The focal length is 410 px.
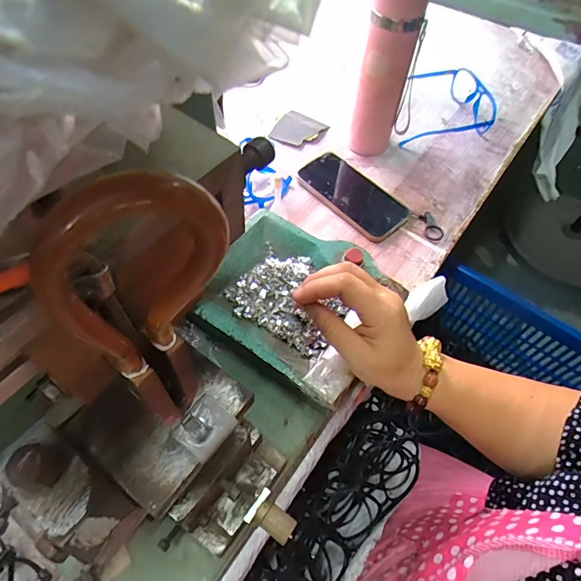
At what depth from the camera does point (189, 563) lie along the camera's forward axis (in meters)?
0.304

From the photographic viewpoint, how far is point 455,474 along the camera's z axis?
19.79 inches

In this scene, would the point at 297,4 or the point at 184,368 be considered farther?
the point at 297,4

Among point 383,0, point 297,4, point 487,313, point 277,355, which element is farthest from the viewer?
point 297,4

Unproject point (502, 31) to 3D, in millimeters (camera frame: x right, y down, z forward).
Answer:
(440, -536, 846)

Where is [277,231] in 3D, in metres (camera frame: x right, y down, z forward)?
(-0.014, -0.065, 0.451)

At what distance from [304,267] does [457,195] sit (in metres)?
0.304

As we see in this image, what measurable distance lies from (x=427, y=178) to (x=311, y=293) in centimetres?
37.7

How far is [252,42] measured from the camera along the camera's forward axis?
4.533 ft

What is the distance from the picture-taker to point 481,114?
69.9 cm

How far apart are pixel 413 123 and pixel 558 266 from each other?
106.4 centimetres

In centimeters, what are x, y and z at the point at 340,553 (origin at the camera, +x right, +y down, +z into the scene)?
(5.9, 30.7, 47.6)

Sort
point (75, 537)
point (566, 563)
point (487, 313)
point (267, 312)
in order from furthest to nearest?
point (487, 313)
point (267, 312)
point (566, 563)
point (75, 537)

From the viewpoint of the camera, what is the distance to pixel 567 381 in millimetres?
951

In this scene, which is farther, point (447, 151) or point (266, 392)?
point (447, 151)

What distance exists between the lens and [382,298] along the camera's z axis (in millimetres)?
321

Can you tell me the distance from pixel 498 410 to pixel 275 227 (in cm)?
27.9

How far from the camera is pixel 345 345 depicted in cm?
33.5

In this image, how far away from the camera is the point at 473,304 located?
0.985 m

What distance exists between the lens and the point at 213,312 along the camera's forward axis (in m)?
0.387

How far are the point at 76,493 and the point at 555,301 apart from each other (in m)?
1.570

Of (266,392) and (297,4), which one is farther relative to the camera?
(297,4)

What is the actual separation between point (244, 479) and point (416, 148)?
0.543 meters
